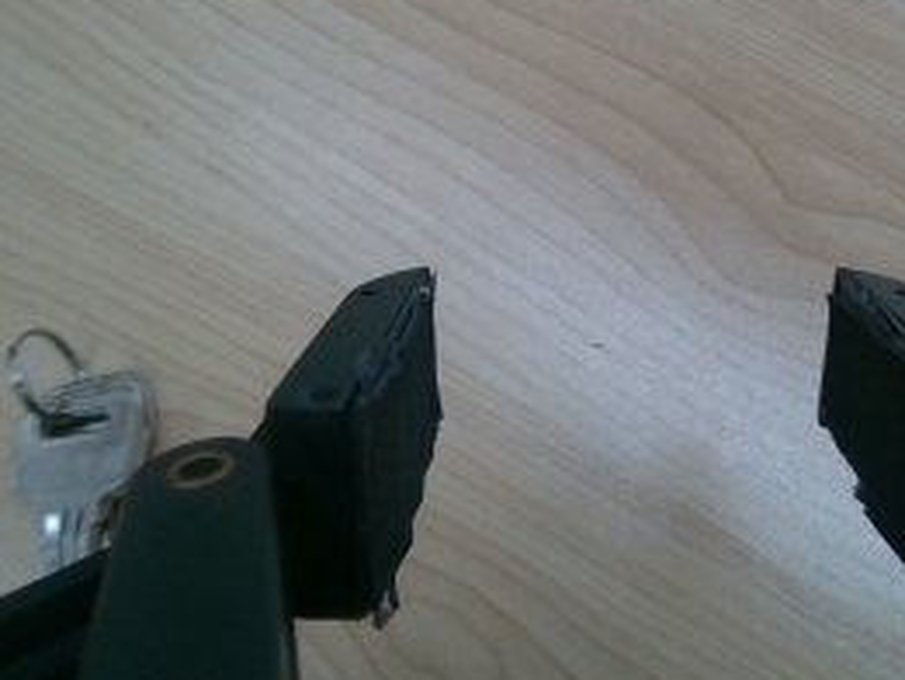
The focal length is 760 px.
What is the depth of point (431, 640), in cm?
14.3
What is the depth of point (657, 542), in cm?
15.0
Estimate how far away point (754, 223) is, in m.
0.17
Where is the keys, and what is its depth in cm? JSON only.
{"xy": [78, 438], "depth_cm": 14.8}
